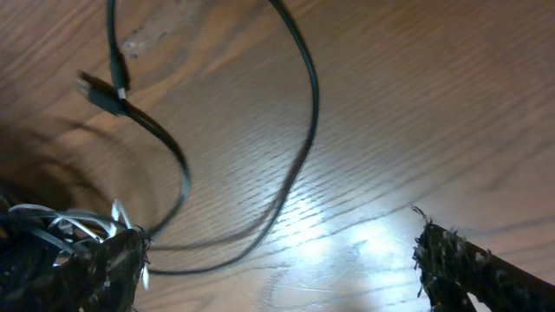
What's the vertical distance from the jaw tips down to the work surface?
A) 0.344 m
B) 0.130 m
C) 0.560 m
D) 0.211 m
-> B) 0.130 m
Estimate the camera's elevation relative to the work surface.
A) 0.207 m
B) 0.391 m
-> A) 0.207 m
